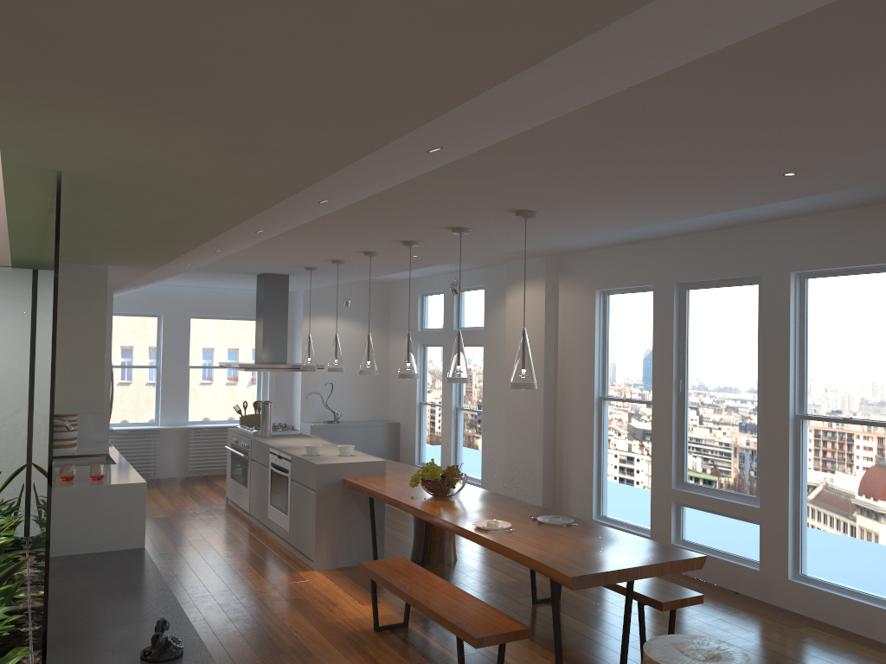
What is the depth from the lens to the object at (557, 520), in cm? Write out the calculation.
Edges: (536, 517), (573, 522)
Physical size across the line of sight ≈ 22.8 cm
Apparent size = √((573 − 536)² + (522 − 517)²) = 37 px
Focal length ≈ 770 px
Depth = focal length × physical size / apparent size = 770 × 22.8 / 37 = 474.5 cm
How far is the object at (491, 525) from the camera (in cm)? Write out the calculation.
Edges: (475, 525), (511, 525)
Physical size across the line of sight ≈ 21.7 cm
Apparent size = 511 − 475 = 36 px
Depth = focal length × physical size / apparent size = 770 × 21.7 / 36 = 464.1 cm
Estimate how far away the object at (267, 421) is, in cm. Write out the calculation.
Edges: (266, 400), (265, 437)
Physical size across the line of sight ≈ 37.3 cm
Apparent size = √((266 − 265)² + (437 − 400)²) = 37 px
Depth = focal length × physical size / apparent size = 770 × 37.3 / 37 = 776.2 cm
